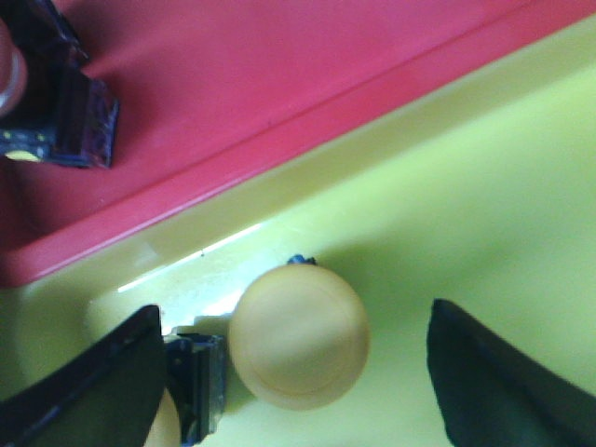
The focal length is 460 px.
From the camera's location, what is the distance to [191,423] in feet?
0.50

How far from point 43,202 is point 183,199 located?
0.263 ft

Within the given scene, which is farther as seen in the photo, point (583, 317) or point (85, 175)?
point (85, 175)

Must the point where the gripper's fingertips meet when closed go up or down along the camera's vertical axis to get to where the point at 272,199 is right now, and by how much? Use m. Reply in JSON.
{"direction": "up", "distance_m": 0.037}

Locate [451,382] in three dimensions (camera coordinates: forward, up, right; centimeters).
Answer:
(10.5, -3.9, 3.5)

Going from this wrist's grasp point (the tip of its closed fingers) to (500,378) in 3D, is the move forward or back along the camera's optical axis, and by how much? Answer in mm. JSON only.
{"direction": "back", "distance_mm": 34}

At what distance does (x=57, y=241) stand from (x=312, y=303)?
11.3cm

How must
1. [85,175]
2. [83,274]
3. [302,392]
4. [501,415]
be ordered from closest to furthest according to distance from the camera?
1. [501,415]
2. [302,392]
3. [83,274]
4. [85,175]

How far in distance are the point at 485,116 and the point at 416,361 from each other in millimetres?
109

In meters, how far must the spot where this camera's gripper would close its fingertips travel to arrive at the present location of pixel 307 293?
0.01

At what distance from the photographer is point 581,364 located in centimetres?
18.6

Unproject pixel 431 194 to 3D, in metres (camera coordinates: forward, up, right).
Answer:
(0.199, 0.008, 0.059)

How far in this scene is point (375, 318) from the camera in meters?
0.20

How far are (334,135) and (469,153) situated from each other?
6.6 cm

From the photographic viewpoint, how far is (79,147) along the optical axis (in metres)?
0.19

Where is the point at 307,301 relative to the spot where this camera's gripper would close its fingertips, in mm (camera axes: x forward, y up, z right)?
(5, 8, 0)

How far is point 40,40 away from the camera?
0.619 ft

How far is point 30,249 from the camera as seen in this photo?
0.590 ft

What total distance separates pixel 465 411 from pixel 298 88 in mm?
151

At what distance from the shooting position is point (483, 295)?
19.3cm

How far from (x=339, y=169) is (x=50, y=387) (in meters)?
0.14

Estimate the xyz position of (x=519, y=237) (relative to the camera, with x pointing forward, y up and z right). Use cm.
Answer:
(19.4, -1.1, 9.4)

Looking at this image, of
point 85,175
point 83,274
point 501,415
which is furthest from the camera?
point 85,175

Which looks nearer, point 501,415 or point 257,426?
point 501,415

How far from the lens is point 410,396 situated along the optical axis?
191 millimetres

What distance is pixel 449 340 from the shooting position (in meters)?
0.10
